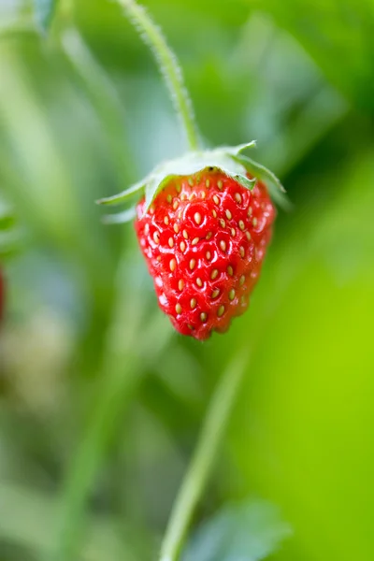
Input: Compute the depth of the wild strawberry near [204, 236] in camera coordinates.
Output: 12.6 centimeters
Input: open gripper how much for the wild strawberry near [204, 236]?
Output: 1.7 centimeters
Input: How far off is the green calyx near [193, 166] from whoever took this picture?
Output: 12.8 centimeters
